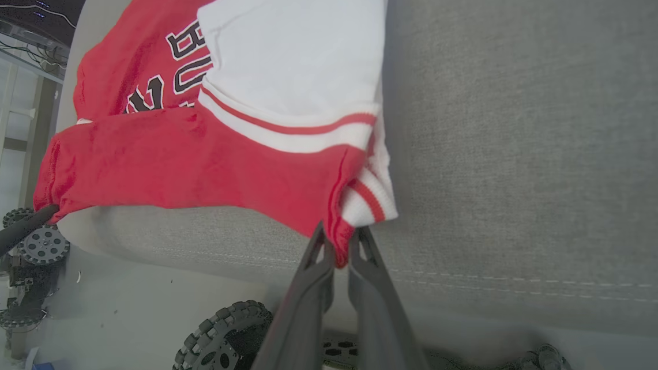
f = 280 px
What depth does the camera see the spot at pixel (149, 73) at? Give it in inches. Roughly 9.4in
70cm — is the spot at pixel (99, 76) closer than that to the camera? Yes
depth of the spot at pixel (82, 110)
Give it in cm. Roughly 30.8cm
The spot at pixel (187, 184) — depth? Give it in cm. Roughly 20.4cm
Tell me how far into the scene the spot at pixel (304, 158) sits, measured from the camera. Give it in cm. Roughly 12.7cm
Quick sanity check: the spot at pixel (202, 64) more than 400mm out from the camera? No
